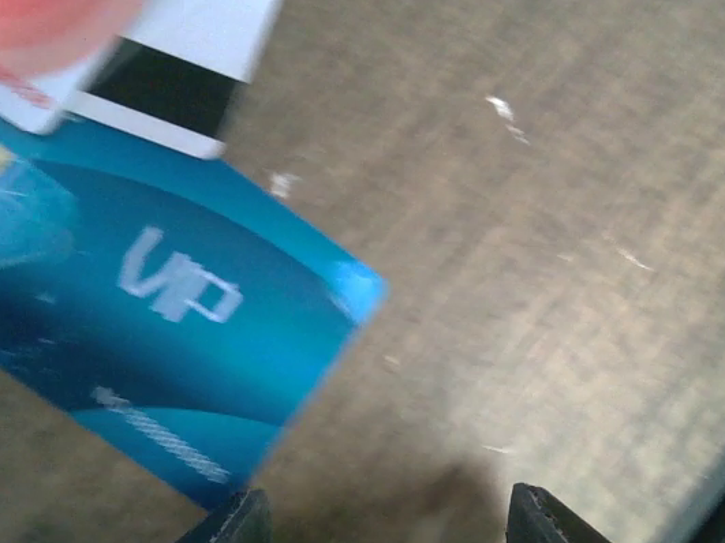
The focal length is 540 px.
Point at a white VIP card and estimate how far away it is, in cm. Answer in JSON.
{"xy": [174, 75], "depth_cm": 10.0}
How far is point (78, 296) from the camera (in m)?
0.10
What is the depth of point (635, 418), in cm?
10.9
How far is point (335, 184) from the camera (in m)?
0.10
